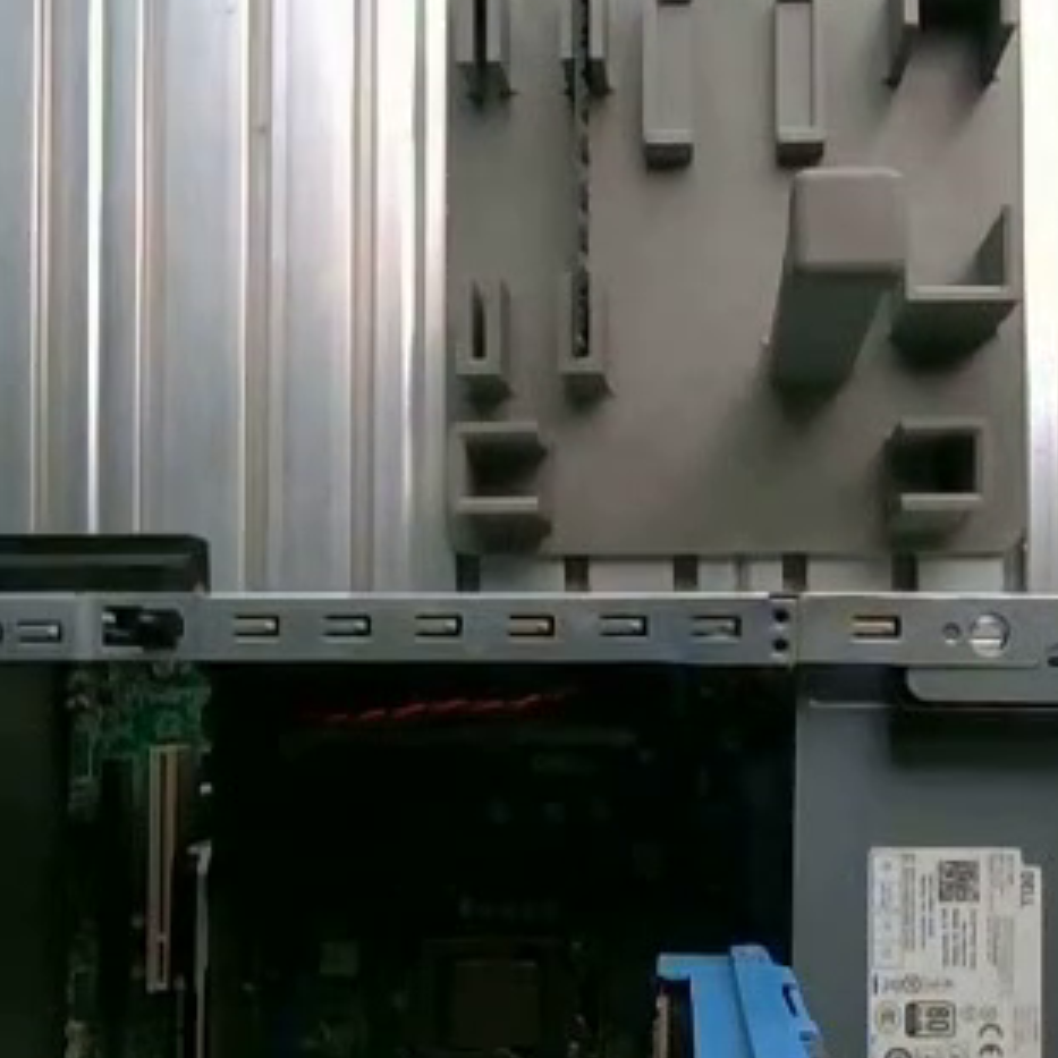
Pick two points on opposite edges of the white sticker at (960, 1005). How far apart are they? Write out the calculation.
Physical size ≈ 4.2 cm
Edge pixels: (869, 1005), (1039, 1005)
Apparent size = 1039 - 869 = 170 px
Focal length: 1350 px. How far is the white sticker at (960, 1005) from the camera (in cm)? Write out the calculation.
Depth = focal length × physical size / apparent size = 1350 × 4.2 / 170 = 33.4 cm
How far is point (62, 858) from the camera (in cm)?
47.9
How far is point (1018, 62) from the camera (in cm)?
48.1
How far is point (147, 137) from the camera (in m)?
0.496
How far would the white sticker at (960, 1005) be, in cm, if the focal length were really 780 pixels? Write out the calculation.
Depth = focal length × physical size / apparent size = 780 × 4.2 / 170 = 19.3 cm
